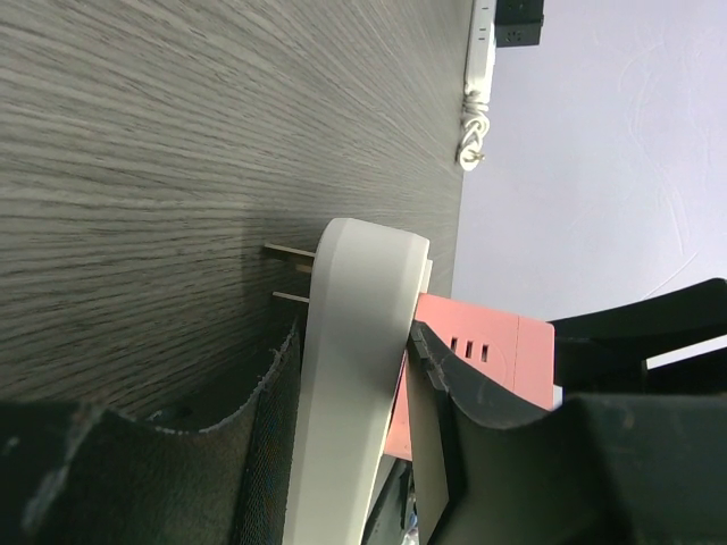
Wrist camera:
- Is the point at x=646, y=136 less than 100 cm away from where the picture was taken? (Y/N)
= Y
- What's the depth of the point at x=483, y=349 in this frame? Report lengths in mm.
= 188
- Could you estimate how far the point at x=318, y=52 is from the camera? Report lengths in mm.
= 161
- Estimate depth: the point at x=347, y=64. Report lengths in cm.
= 18.9
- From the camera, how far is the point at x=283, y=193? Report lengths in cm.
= 15.1
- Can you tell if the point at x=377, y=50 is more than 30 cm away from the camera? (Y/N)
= N
